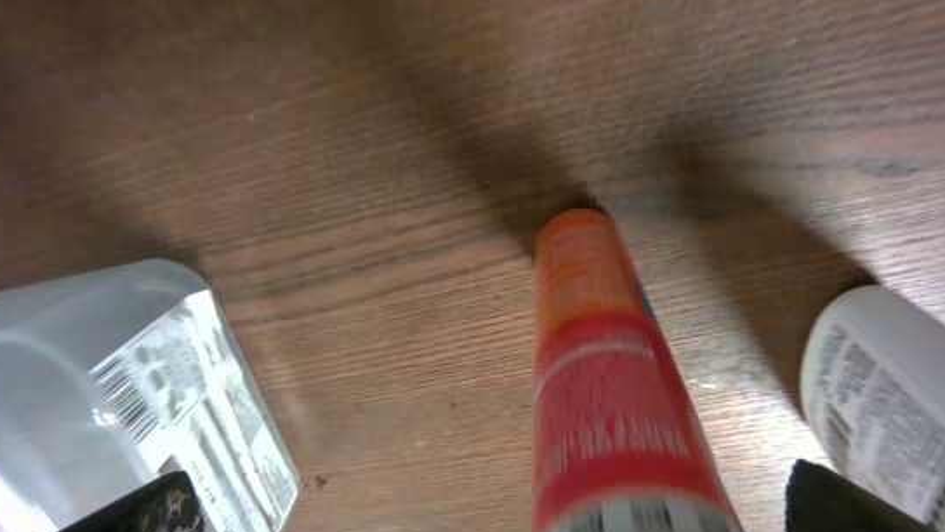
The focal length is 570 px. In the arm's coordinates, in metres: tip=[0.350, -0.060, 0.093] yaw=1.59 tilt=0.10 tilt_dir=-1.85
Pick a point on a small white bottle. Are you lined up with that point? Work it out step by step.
Small white bottle: pixel (918, 409)
Where the gripper would land: (502, 285)
Gap right in the picture: about 0.100 m
Gap up in the picture: about -0.005 m
Picture right, in the arm's axes = (cos(yaw), sin(yaw)) = (cos(1.59), sin(1.59)) = (-0.019, 1.000)
Picture up, in the arm's axes = (-sin(yaw), cos(yaw)) = (-1.000, -0.019)
Move = gap right * picture right + gap up * picture up = 0.100 * (-0.019, 1.000) + (-0.005) * (-1.000, -0.019) = (0.003, 0.100) m
New position = tip + move = (0.350, -0.060) + (0.003, 0.100) = (0.353, 0.040) m
Length of the move = sqrt(0.003^2 + 0.100^2) = 0.100 m
Lined up (within 0.02 m)? 0.100 >= 0.02, so no
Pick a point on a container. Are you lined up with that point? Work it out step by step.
Container: pixel (91, 393)
Where the gripper would land: (502, 285)
Gap right in the picture: about -0.093 m
Gap up in the picture: about -0.003 m
Picture right, in the arm's axes = (cos(yaw), sin(yaw)) = (cos(1.59), sin(1.59)) = (-0.019, 1.000)
Picture up, in the arm's axes = (-sin(yaw), cos(yaw)) = (-1.000, -0.019)
Move = gap right * picture right + gap up * picture up = -0.093 * (-0.019, 1.000) + (-0.003) * (-1.000, -0.019) = (0.005, -0.093) m
New position = tip + move = (0.350, -0.060) + (0.005, -0.093) = (0.355, -0.153) m
Length of the move = sqrt(0.005^2 + (-0.093)^2) = 0.093 m
Lined up (within 0.02 m)? 0.093 >= 0.02, so no
